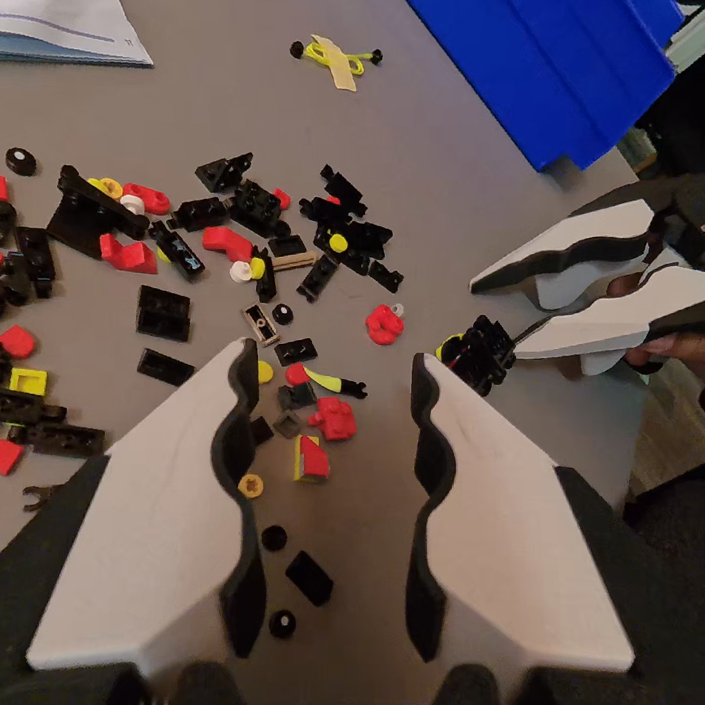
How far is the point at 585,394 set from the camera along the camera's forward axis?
32.6 cm

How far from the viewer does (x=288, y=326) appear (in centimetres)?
20.3

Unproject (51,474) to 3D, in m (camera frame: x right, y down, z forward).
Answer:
(-0.079, 0.033, 0.131)

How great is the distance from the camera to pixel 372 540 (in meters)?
0.183

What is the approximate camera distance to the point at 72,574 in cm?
6.9

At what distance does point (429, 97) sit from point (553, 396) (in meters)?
0.212

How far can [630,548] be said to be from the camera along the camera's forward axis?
75mm

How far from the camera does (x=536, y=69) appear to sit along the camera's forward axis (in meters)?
0.380

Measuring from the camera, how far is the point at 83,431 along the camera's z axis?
5.38 inches

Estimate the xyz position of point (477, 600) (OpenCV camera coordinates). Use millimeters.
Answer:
(17, 34, 66)

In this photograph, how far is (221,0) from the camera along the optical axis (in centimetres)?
26.5

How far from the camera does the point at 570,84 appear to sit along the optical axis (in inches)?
14.74

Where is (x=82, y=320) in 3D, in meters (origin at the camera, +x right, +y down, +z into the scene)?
(-0.081, -0.008, 0.155)
